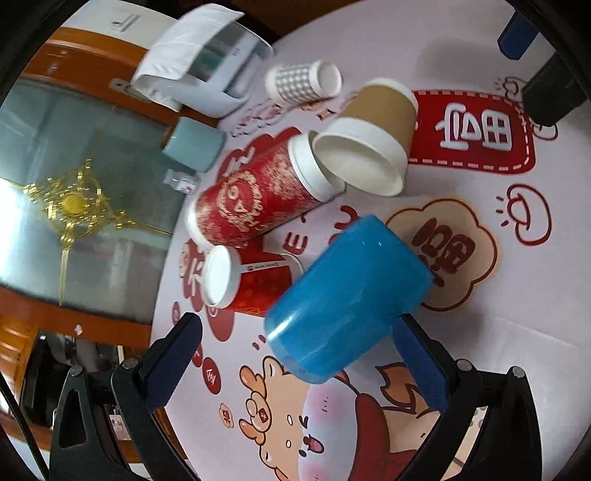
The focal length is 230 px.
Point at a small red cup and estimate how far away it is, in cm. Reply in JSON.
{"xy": [245, 281], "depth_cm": 17.4}
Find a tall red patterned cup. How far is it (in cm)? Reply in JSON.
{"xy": [284, 182], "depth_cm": 17.9}
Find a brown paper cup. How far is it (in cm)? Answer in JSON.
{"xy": [364, 147], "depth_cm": 12.8}
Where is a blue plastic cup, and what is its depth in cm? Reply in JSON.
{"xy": [341, 308], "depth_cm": 11.4}
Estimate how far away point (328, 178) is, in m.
0.174
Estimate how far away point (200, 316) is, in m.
0.351
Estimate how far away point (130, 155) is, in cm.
47.6
